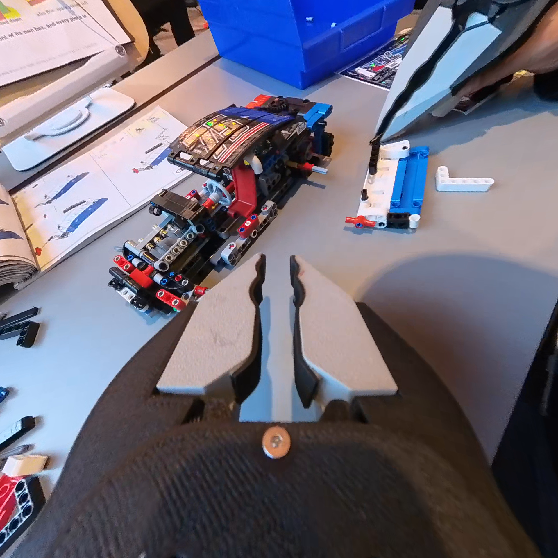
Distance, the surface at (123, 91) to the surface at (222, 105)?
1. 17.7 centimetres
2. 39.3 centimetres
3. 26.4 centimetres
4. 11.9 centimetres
3
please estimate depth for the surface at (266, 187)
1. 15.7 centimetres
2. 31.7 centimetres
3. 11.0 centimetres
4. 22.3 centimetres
4
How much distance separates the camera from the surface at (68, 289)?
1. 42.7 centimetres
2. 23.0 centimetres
2
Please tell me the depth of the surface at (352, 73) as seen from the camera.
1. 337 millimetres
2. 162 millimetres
1
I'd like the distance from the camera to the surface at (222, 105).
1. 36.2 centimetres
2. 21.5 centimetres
1
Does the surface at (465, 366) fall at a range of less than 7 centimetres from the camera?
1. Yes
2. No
2
